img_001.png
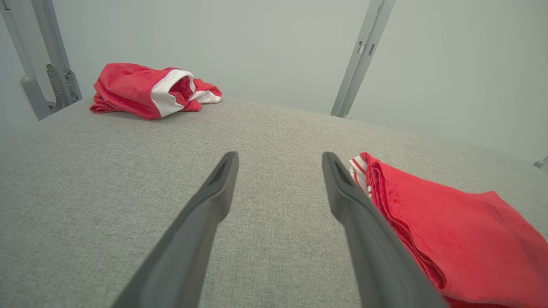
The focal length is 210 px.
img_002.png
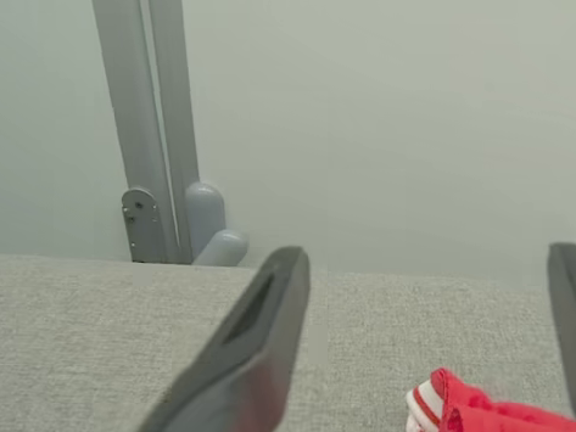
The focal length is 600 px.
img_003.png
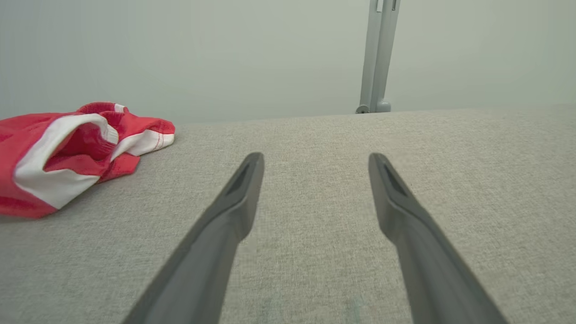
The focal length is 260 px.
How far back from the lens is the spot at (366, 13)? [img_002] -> I'd say 0.481m.
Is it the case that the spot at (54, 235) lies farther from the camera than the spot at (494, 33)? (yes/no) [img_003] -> No
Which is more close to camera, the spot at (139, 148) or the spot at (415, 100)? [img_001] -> Should be the spot at (139, 148).
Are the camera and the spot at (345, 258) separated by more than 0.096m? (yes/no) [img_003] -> Yes
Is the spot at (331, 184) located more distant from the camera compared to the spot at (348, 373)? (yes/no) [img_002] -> Yes
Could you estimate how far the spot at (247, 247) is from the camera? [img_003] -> Its depth is about 0.186m.
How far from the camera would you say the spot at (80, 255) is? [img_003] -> Somewhere near 0.188m.
